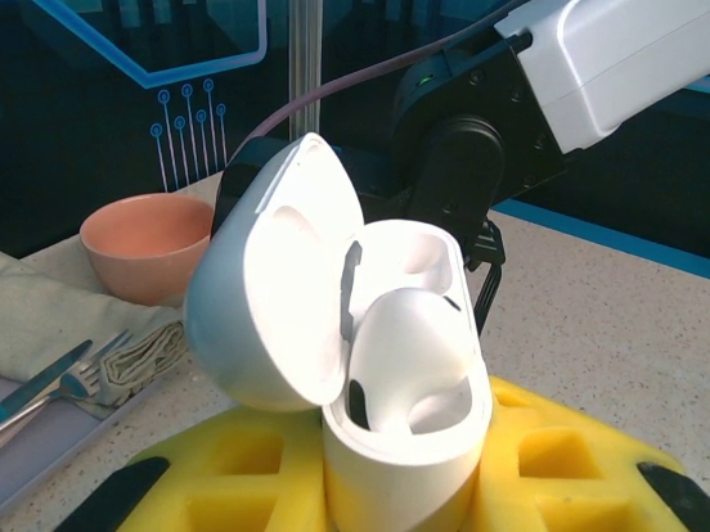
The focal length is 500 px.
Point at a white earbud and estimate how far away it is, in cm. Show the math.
Pixel: (412, 351)
Endpoints: (353, 347), (463, 378)
Apparent size = √((463 − 353)² + (378 − 347)²) = 114 px
Real size ≈ 1.4 cm
Distance = focal length × real size / apparent size = 500 × 1.4 / 114 = 6.1 cm
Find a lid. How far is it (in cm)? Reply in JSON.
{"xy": [278, 359], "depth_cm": 4.8}
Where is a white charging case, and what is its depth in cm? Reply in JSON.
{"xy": [272, 320], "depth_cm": 5.1}
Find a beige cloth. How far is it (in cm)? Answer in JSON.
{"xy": [37, 316], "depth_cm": 41.3}
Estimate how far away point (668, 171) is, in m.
0.641
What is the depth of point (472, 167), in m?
0.192
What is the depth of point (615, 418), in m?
0.407
